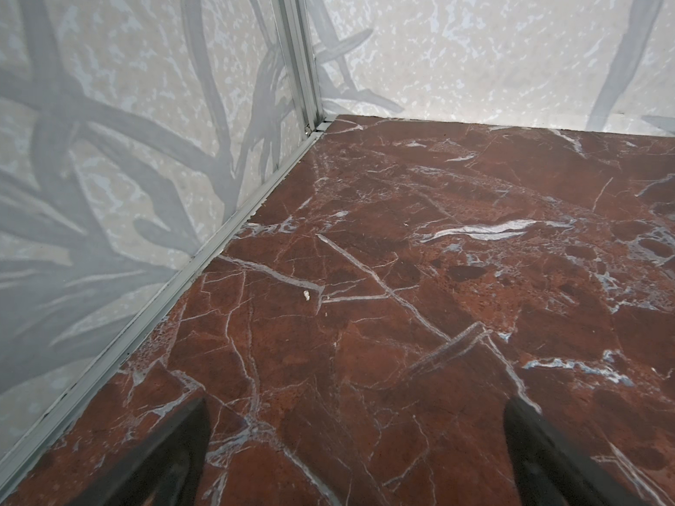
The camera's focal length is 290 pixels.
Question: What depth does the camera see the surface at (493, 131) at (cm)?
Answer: approx. 34.2 centimeters

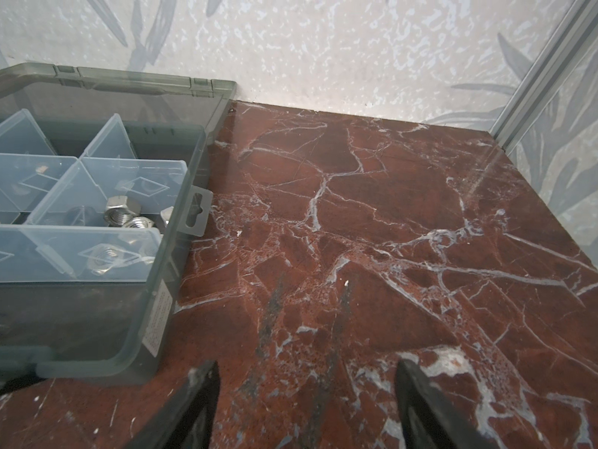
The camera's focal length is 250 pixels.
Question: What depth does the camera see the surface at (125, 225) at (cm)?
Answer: approx. 20.4 centimeters

